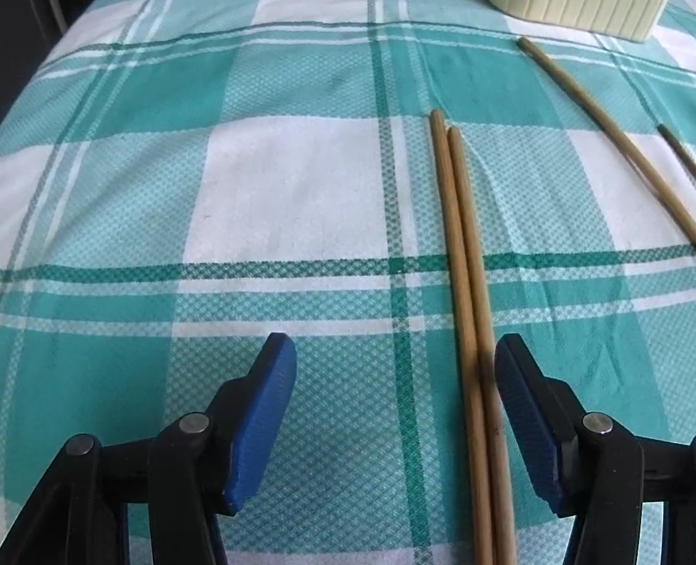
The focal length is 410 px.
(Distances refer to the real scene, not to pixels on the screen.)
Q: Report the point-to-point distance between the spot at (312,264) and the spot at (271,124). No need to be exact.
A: 8 cm
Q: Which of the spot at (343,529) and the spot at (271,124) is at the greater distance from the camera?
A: the spot at (271,124)
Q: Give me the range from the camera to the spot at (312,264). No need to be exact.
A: 15 cm
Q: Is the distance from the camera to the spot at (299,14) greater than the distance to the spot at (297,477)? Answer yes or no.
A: yes
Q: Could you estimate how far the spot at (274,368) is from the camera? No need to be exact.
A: 10 cm
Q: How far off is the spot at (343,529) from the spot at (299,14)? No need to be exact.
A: 27 cm
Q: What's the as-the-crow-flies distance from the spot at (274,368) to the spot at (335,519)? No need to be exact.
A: 5 cm
